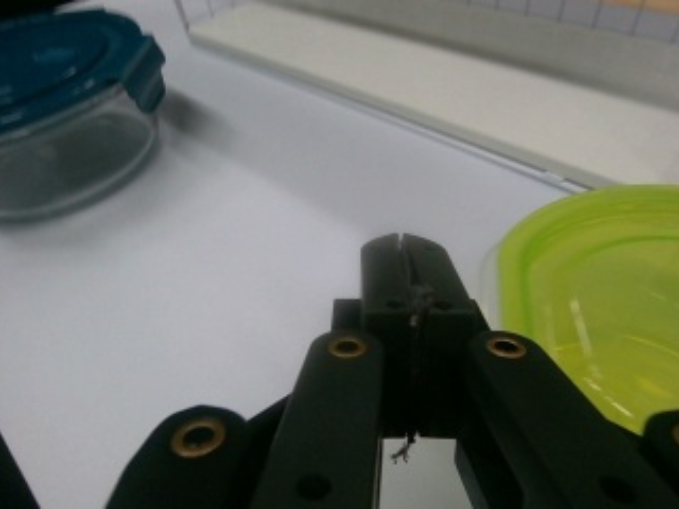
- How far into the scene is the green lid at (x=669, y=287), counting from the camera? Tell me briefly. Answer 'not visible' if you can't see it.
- I'd say 16.9 centimetres.
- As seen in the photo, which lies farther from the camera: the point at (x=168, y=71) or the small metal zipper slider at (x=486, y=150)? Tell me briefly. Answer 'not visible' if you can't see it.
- not visible
